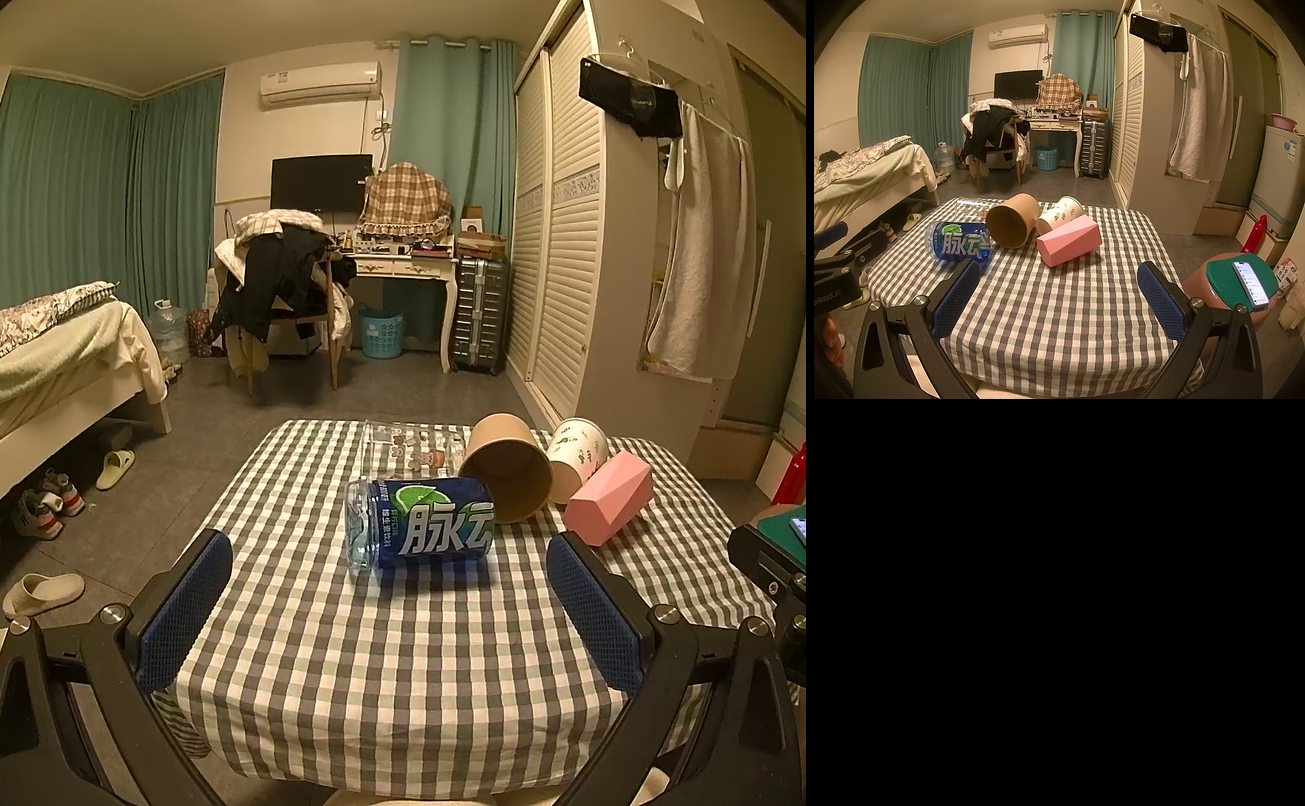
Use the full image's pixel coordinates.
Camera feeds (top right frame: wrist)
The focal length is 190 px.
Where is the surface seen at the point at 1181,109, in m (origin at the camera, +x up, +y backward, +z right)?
(0.599, -0.876, 0.754)

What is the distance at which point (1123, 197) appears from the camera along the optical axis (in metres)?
1.586

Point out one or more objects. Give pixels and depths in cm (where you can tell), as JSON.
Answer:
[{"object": "faceted pink cup", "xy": [1068, 239], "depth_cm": 29.2}, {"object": "phone", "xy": [1249, 284]}, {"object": "clear cup", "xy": [968, 208]}, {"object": "white patterned paper cup", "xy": [1059, 213], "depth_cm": 35.1}, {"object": "brown paper cup", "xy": [1013, 226], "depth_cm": 38.3}, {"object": "checkered table", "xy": [1059, 307], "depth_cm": 23.0}]

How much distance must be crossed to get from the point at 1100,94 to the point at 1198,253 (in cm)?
224.9

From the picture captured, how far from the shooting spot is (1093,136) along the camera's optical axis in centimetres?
210.6

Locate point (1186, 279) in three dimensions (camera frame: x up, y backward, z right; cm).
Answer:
(-21.3, -42.1, 36.6)

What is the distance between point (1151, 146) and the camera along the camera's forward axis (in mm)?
1012

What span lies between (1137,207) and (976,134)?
4.651 ft

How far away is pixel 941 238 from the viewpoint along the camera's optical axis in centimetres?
26.3

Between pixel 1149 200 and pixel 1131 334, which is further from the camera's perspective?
pixel 1149 200

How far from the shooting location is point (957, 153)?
2509 mm

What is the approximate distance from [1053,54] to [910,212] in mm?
2647

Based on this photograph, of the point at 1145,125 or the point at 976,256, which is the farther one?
the point at 1145,125

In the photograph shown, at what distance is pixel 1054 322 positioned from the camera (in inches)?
8.23

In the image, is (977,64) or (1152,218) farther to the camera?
(977,64)

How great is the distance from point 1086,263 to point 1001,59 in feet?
10.247

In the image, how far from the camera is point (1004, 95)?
2367mm

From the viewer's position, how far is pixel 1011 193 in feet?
6.037
